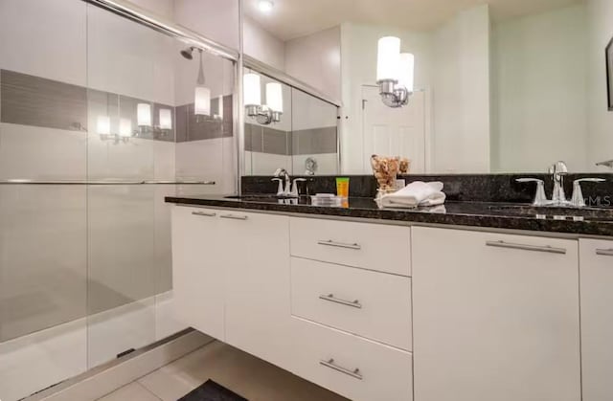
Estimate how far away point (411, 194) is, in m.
1.066
